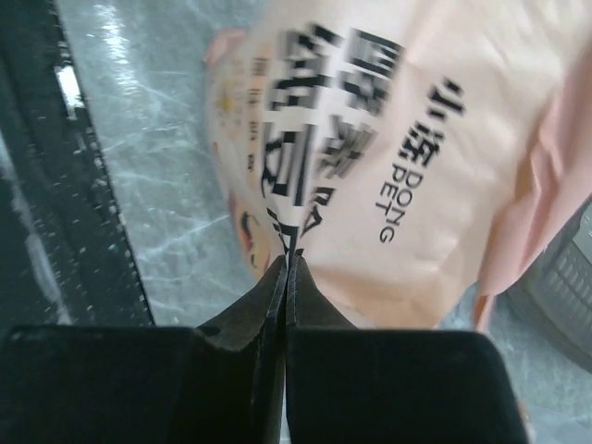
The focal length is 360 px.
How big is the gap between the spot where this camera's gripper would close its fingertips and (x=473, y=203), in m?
0.081

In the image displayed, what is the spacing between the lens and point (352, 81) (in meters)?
0.114

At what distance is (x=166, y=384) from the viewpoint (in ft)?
0.101

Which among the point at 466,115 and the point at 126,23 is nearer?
the point at 466,115

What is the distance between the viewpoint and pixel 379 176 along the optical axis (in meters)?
0.139

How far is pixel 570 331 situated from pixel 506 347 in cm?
10.1

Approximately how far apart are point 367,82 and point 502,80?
0.182ft

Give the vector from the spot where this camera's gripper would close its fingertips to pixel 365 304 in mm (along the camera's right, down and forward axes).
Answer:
(33, 19, 13)

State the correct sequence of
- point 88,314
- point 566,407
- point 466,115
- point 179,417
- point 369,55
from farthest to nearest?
point 566,407, point 88,314, point 466,115, point 369,55, point 179,417

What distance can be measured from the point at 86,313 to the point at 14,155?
0.136m

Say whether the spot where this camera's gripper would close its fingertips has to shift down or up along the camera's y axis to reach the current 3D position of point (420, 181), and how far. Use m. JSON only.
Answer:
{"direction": "up", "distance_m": 0.034}

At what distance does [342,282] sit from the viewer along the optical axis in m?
0.155

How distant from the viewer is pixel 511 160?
0.479 feet

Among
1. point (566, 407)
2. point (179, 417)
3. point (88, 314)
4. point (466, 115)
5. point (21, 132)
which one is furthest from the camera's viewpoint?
point (566, 407)

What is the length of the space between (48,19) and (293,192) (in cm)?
26.2

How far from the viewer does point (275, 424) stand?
2.79 inches

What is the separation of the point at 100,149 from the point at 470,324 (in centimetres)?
38.9

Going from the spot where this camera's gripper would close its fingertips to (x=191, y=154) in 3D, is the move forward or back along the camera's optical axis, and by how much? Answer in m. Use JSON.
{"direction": "forward", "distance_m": 0.148}

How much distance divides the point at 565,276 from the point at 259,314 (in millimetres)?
323

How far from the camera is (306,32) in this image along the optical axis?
0.114m

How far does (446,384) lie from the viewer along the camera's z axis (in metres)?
0.031

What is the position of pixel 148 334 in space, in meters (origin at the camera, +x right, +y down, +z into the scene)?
(-0.014, 0.011, 0.034)

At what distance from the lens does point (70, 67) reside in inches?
10.50

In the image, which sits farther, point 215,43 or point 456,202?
point 215,43

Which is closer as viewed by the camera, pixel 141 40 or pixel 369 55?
pixel 369 55

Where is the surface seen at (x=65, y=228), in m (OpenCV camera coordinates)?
(-0.190, 0.007, 0.288)

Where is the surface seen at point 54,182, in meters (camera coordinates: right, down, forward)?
(-0.193, -0.029, 0.279)
